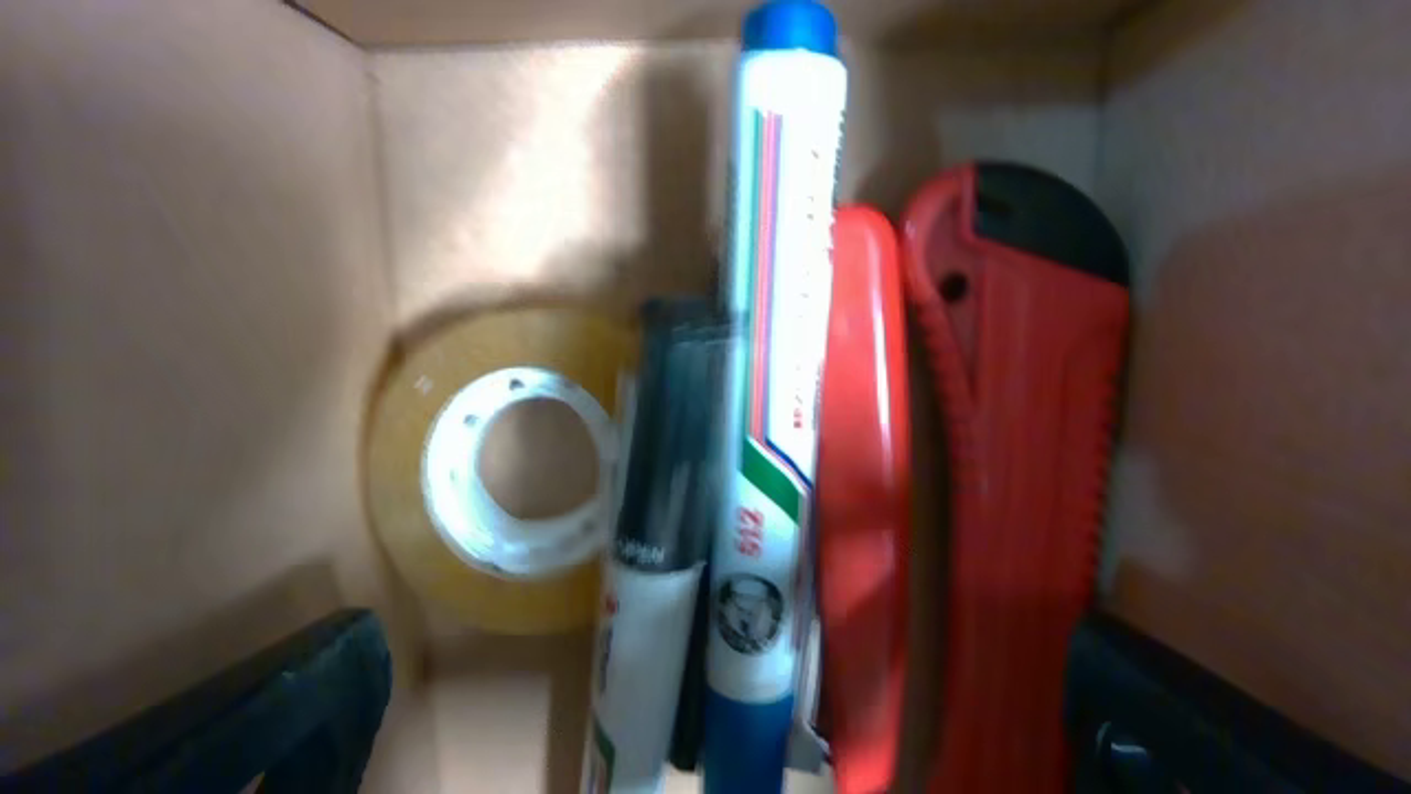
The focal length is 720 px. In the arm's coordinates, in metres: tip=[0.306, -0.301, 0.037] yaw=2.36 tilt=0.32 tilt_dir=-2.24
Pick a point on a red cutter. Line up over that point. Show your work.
Red cutter: at (1010, 245)
Spot straight below the gripper: (707, 614)
Error right in the image ~ 0.048 m
Error up in the image ~ 0.056 m
Image right, in the arm's axes = (cos(yaw), sin(yaw)) = (cos(2.36), sin(2.36)) = (-0.710, 0.704)
Image up, in the arm's axes = (-sin(yaw), cos(yaw)) = (-0.704, -0.710)
Move = error right * image right + error up * image up = 0.048 * (-0.710, 0.704) + 0.056 * (-0.704, -0.710) = (-0.074, -0.006) m
Goal = tip + move = (0.306, -0.301) + (-0.074, -0.006) = (0.232, -0.307) m
Distance to move = sqrt((-0.074)**2 + (-0.006)**2) = 0.074 m
Already lined up (within 0.02 m)? 0.074 >= 0.02, so no
